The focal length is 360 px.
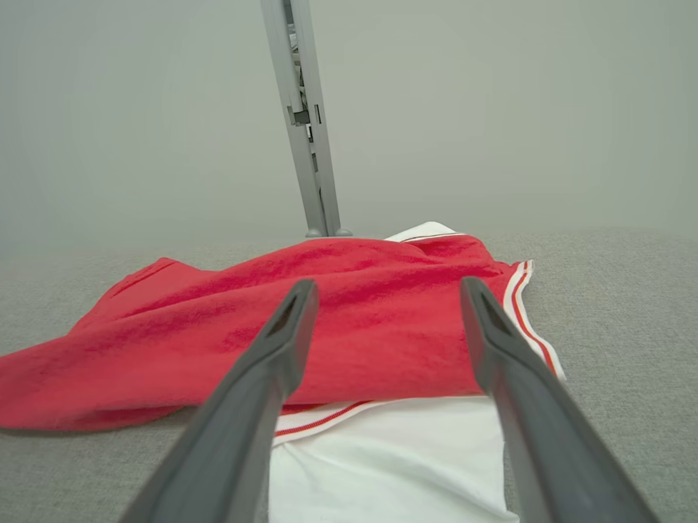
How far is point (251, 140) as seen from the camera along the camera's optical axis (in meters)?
0.747

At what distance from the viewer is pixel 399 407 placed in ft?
0.738

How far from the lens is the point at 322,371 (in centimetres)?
22.8

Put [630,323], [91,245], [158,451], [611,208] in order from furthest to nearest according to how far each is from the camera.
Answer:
[91,245] → [611,208] → [630,323] → [158,451]

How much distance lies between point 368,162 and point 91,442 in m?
0.621

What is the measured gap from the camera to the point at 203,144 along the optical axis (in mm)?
767

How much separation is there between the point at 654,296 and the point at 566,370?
0.467 feet

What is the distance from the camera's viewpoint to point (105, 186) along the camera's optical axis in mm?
856

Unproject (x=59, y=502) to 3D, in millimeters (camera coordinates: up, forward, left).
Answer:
(-141, 212, 169)

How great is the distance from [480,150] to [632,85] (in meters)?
0.280

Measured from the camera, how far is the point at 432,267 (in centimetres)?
31.4

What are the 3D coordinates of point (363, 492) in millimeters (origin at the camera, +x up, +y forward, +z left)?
(-123, 188, -8)

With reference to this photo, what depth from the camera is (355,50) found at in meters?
0.631

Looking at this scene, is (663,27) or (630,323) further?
(663,27)

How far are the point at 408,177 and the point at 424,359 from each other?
568mm

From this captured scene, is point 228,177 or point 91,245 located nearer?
point 228,177

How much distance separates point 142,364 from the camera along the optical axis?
260 millimetres

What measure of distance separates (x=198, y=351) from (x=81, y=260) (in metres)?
0.361

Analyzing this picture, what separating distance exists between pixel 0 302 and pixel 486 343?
55.9cm

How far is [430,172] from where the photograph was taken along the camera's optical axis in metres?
0.718

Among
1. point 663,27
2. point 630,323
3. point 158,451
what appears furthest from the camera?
point 663,27

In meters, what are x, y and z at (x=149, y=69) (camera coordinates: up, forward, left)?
(0.373, 0.707, 0.386)
